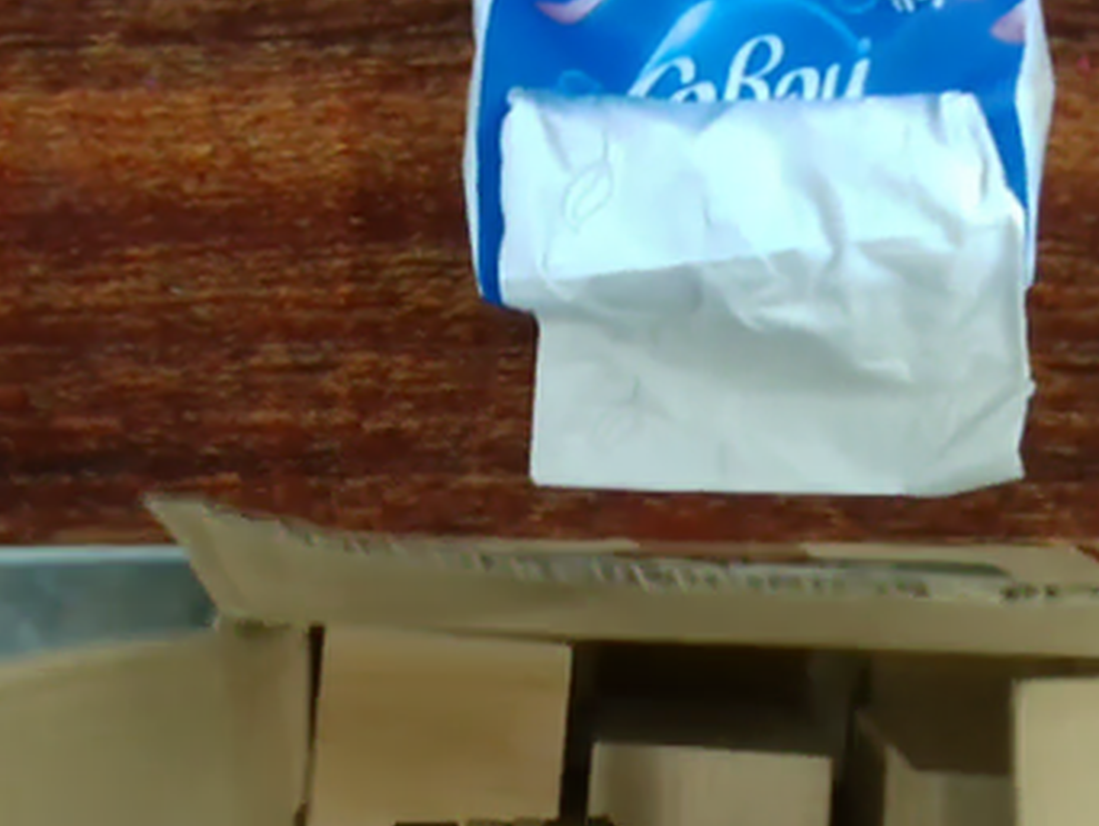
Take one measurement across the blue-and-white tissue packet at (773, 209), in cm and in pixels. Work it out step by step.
Real size ≈ 14.0 cm
Opposite edges: (469, 205), (1032, 213)
Size in the image = √((1032 - 469)² + (213 - 205)²) = 563 px
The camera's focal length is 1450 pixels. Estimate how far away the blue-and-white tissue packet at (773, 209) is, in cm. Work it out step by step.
Depth = focal length × real size / size in the image = 1450 × 14.0 / 563 = 36.1 cm
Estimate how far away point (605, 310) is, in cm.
38.3
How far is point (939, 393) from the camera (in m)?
0.399
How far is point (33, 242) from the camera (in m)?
0.426
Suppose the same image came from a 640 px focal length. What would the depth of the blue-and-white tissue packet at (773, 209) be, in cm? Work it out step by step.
Depth = focal length × real size / size in the image = 640 × 14.0 / 563 = 15.9 cm
